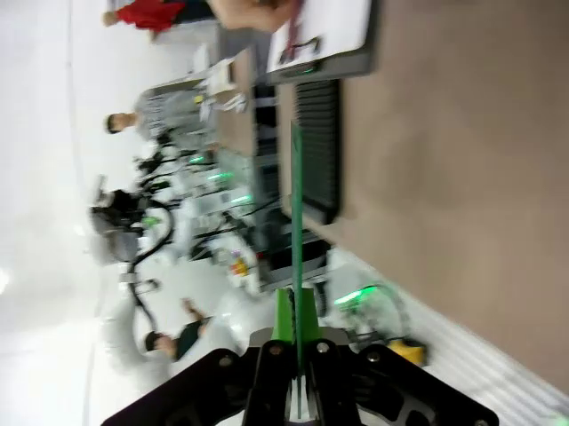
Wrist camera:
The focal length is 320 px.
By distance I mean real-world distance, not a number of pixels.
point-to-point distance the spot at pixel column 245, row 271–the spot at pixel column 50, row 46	14.2 ft
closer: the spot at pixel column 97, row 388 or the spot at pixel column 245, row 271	the spot at pixel column 245, row 271
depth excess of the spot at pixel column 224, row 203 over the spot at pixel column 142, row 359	3.7 ft
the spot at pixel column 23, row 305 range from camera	12.3 ft
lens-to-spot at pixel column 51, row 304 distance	12.9 ft
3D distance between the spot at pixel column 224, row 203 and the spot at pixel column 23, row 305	14.9 ft
